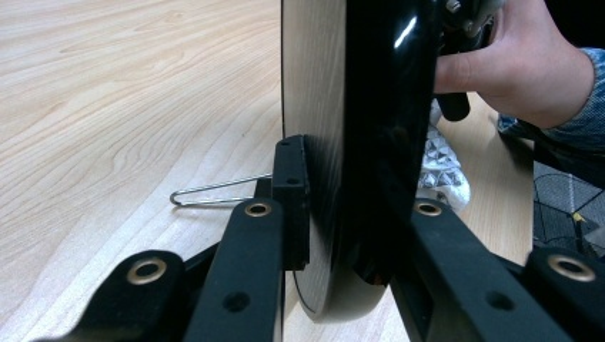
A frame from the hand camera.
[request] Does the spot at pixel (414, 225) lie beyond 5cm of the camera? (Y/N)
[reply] Y
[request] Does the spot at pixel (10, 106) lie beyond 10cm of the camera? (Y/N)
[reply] Y
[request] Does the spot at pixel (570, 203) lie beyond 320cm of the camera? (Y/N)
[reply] N
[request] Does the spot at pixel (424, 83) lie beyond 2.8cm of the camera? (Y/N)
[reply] Y
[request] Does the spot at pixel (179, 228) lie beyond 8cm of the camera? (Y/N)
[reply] Y
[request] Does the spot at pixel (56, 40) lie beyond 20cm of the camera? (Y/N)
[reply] Y
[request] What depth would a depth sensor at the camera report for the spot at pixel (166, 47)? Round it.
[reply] about 31cm
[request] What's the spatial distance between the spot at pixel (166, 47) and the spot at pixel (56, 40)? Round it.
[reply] about 9cm
